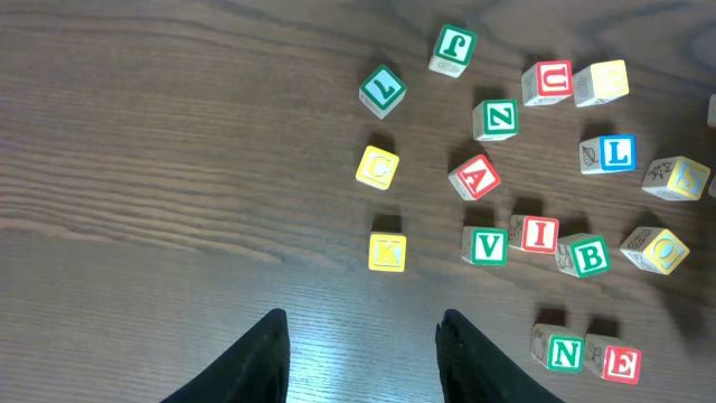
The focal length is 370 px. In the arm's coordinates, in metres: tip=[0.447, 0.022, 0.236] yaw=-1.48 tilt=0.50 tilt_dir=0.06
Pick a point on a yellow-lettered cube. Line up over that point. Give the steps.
Yellow-lettered cube: pixel (378, 162)
Where the gripper would land: (354, 250)
Gap right in the picture ≈ 0.020 m
Gap up in the picture ≈ 0.076 m
Picture right, in the arm's axes = (cos(yaw), sin(yaw)) = (cos(-1.48), sin(-1.48)) = (0.091, -0.996)
Picture up, in the arm's axes = (-sin(yaw), cos(yaw)) = (0.996, 0.091)
Move = gap right · picture right + gap up · picture up = 0.020 · (0.091, -0.996) + 0.076 · (0.996, 0.091) = (0.078, -0.013) m
New position = tip + move = (0.447, 0.022) + (0.078, -0.013) = (0.525, 0.009) m
Distance to move = √(0.078² + (-0.013)²) = 0.079 m
Already lined up (within 0.02 m)? 0.079 ≥ 0.02, so no
